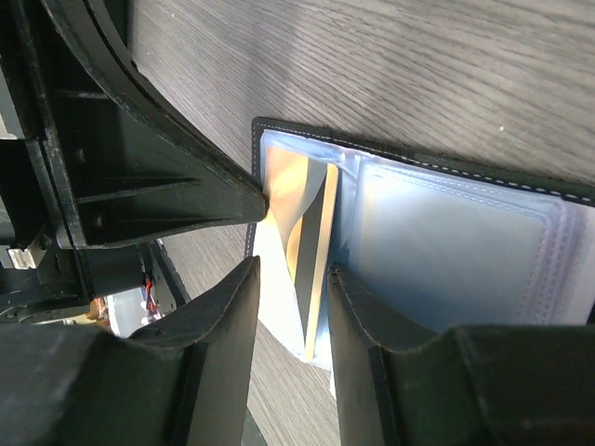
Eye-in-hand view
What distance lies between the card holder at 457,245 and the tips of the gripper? around 2.9 inches
